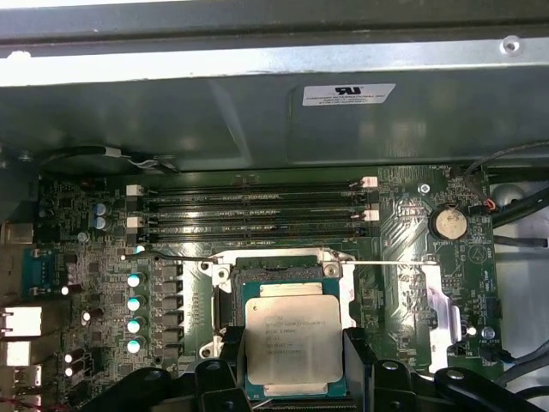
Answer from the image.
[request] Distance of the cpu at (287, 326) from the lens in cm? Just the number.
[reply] 15.4
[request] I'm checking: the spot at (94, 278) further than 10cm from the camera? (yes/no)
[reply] Yes
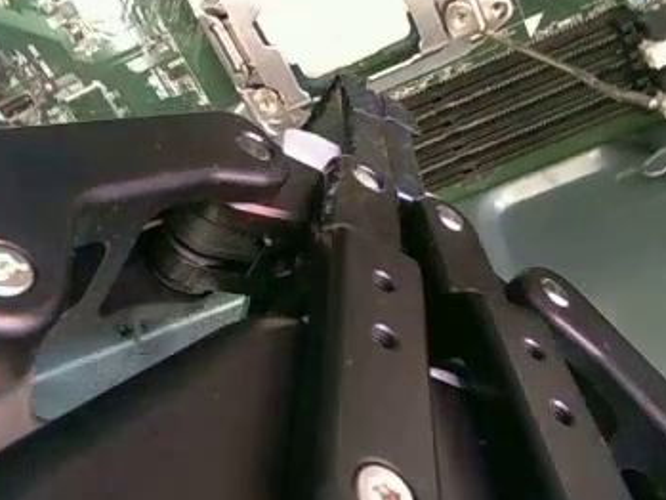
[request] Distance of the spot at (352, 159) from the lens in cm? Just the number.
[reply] 12.9
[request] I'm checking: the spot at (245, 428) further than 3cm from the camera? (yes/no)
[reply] Yes
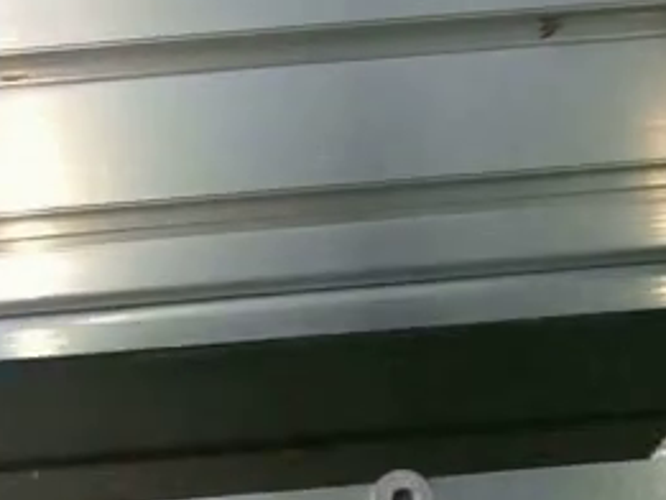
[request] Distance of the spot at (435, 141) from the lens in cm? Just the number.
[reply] 26.2
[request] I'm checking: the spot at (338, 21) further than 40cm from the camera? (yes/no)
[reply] No
